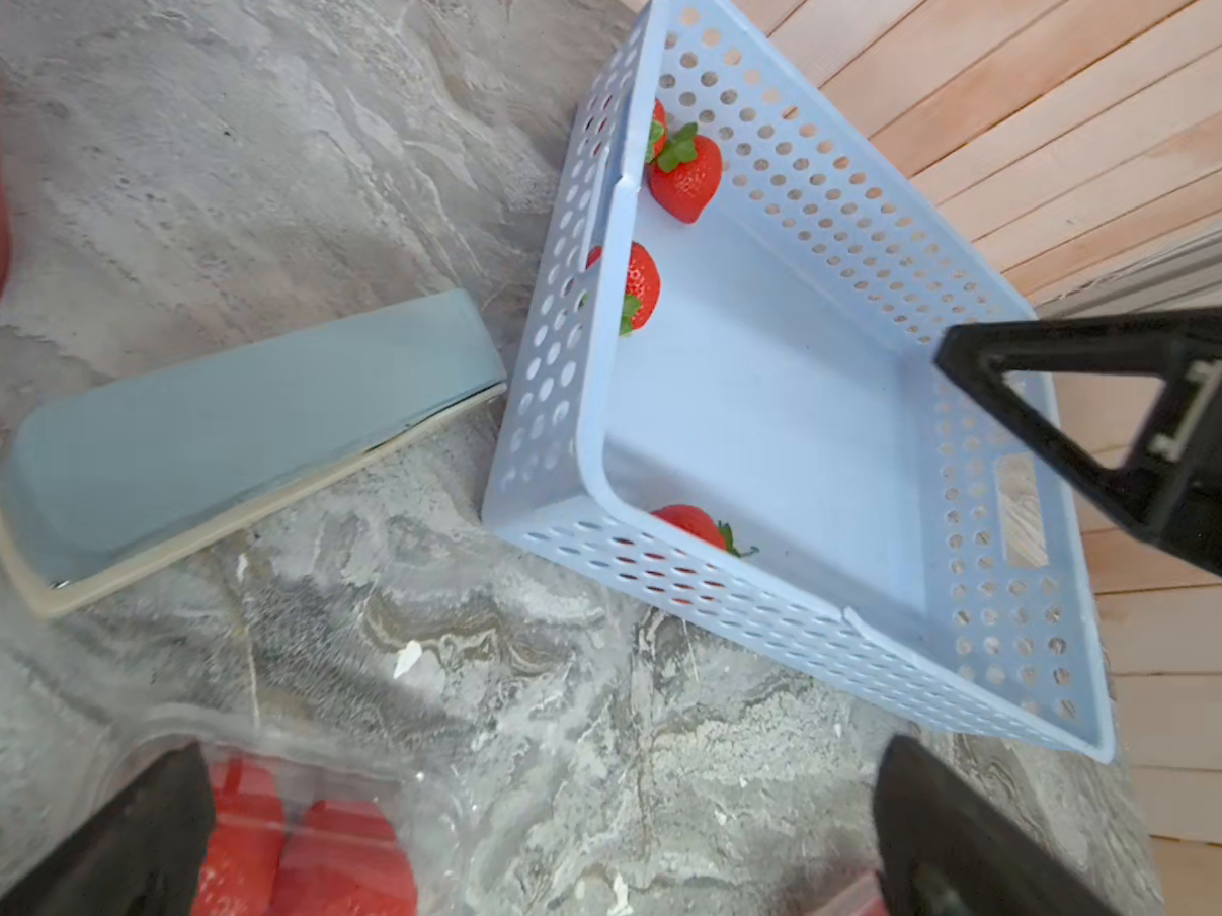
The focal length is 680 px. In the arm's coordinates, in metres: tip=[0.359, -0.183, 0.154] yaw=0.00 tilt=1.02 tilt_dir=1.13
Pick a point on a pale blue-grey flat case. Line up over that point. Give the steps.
Pale blue-grey flat case: at (236, 436)
Spot straight below the gripper: (271, 734)
Gap right in the image ~ -0.034 m
Gap up in the image ~ 0.062 m
Image right, in the arm's axes = (cos(yaw), sin(yaw)) = (cos(0.00), sin(0.00)) = (1.000, 0.000)
Image up, in the arm's axes = (-sin(yaw), cos(yaw)) = (0.000, 1.000)
Move = gap right * image right + gap up * image up = -0.034 * (1.000, 0.000) + 0.062 * (0.000, 1.000) = (-0.034, 0.062) m
Target = tip + move = (0.359, -0.183) + (-0.034, 0.062) = (0.325, -0.121) m
Length of the move = sqrt((-0.034)**2 + 0.062**2) = 0.071 m
Already lined up (within 0.02 m)? 0.071 >= 0.02, so no
